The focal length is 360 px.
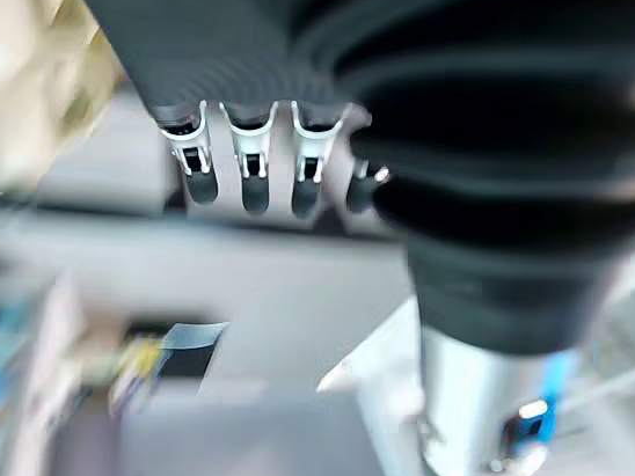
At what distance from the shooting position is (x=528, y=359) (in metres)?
0.085

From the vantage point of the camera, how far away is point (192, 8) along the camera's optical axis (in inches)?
2.59

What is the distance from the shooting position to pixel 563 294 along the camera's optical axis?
2.86 inches

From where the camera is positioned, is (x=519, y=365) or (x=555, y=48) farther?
(x=519, y=365)

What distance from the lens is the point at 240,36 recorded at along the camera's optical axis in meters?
0.069

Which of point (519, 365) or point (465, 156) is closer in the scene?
point (465, 156)

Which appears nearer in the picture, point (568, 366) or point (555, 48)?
point (555, 48)

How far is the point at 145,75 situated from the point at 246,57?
0.97 inches

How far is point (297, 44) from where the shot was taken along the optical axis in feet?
0.224

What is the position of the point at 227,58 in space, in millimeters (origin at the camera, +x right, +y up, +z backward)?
(-18, 36, -74)

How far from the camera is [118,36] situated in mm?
73

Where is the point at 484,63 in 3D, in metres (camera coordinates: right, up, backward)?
(0.024, 0.025, -0.056)

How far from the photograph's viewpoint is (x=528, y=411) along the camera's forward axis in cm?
10.2

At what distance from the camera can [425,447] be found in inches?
5.42

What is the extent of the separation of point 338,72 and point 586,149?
0.140 feet

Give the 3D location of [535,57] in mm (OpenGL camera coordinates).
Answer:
(30, 24, -52)

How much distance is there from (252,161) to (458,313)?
0.390 ft

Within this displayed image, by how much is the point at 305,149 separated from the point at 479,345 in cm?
10.8

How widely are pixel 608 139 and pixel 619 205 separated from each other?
15 mm

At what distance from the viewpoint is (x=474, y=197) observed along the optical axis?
6.9 cm
